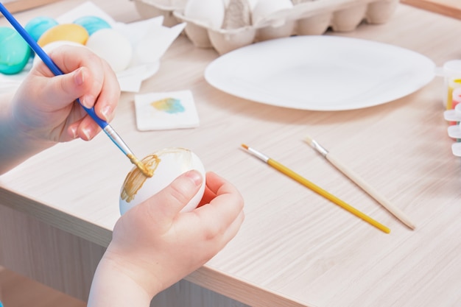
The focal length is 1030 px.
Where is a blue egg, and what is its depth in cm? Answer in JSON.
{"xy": [92, 23], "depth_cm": 114.2}
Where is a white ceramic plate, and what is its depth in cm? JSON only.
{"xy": [319, 73], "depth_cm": 112.3}
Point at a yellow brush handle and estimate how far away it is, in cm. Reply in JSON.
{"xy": [326, 195], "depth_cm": 89.7}
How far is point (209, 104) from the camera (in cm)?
106.5
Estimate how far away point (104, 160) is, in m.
0.968
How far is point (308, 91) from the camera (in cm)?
108.4
